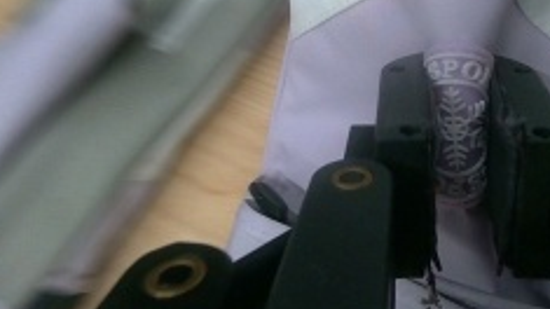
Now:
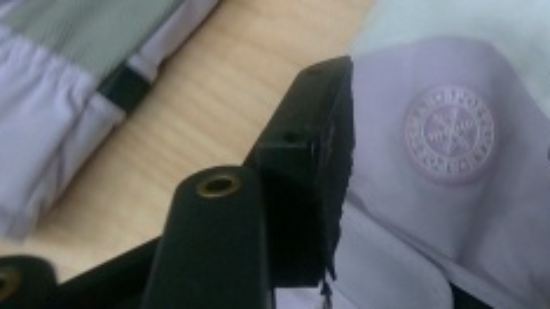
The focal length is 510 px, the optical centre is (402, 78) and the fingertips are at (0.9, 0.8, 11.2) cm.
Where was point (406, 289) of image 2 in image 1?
out of view
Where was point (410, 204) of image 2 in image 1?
out of view
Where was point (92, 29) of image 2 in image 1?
[5, 248]
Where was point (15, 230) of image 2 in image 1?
out of view
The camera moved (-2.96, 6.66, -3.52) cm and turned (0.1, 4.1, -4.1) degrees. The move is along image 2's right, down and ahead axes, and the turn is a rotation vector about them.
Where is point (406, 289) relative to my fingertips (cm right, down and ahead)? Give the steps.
In image 1: out of view, so can't triangulate
Depth by eye ≈ 14.6 cm
Right of the camera = (x − centre x) × depth / focal length = (406 − 402) × 14.6 / 510 = 0.1 cm
Down from the camera = (y − centre y) × depth / focal length = (289 − 78) × 14.6 / 510 = 6.0 cm
From the fingertips = (right, down, depth) − fingertips = (0.1, 6.0, 14.6) − (0.9, 0.8, 11.2) = (-0.8, 5.2, 3.4) cm
If I closed now, would that point be between the fingertips? no
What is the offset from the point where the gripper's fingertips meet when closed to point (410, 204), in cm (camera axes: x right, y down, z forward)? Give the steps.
In image 1: out of view, so can't triangulate
Depth by eye ≈ 15.8 cm
Right of the camera = (x − centre x) × depth / focal length = (410 − 402) × 15.8 / 510 = 0.2 cm
Down from the camera = (y − centre y) × depth / focal length = (204 − 78) × 15.8 / 510 = 3.9 cm
From the fingertips = (right, down, depth) − fingertips = (0.2, 3.9, 15.8) − (0.9, 0.8, 11.2) = (-0.7, 3.1, 4.6) cm
If I closed now, would that point be between the fingertips? no
